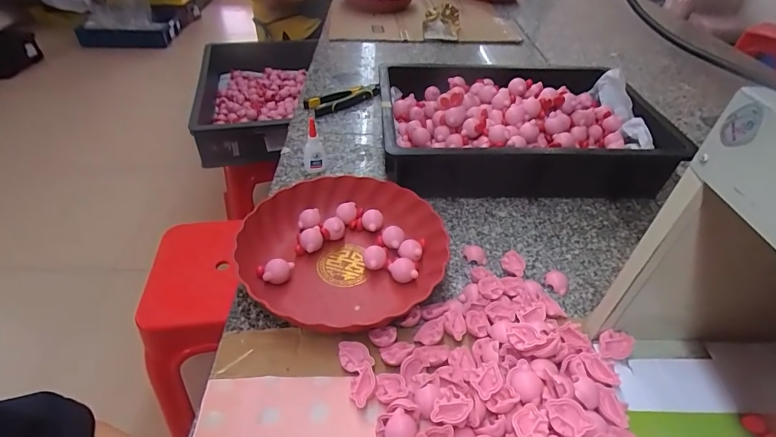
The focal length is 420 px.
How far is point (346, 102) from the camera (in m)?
0.84
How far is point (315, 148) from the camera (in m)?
0.64
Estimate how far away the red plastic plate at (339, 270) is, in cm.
51.0
